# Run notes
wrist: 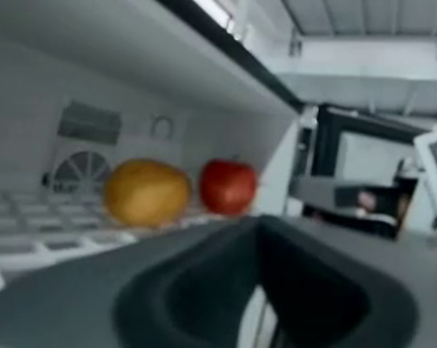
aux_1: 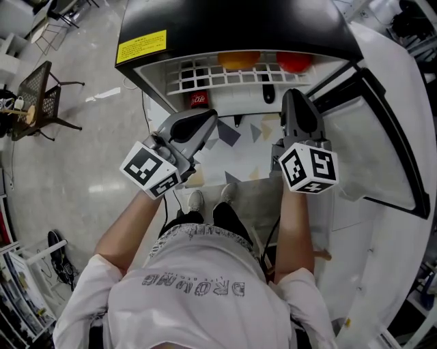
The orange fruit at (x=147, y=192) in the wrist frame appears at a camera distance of twenty-one centimetres.
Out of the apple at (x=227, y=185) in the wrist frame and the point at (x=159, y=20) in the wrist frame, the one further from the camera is the apple at (x=227, y=185) in the wrist frame.
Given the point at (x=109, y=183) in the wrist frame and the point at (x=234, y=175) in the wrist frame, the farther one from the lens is the point at (x=234, y=175) in the wrist frame.
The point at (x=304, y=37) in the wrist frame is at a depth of one hundred twenty-one centimetres.
